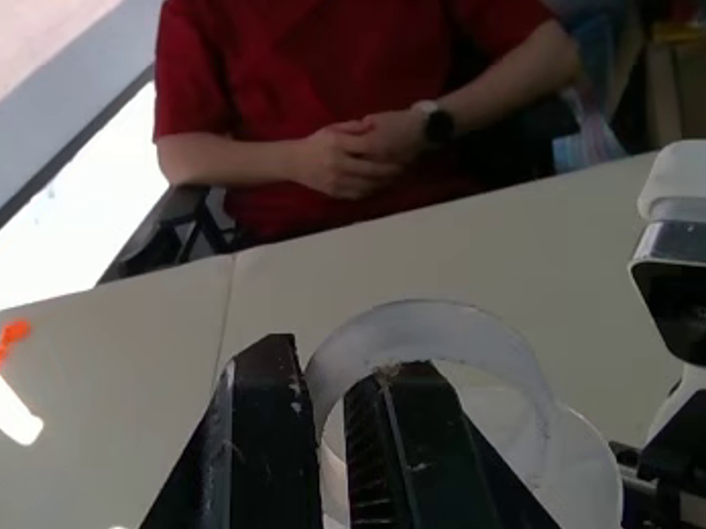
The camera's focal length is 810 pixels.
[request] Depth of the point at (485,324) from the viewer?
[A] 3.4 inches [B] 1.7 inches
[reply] A
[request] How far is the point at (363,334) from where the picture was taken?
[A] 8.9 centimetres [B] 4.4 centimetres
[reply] A
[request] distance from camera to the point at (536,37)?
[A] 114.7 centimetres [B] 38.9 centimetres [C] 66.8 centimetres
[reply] A
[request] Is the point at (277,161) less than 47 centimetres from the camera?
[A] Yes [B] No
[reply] B
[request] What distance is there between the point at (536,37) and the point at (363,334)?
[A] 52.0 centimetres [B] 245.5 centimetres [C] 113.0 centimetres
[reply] C
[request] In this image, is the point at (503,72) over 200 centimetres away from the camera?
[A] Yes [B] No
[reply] B
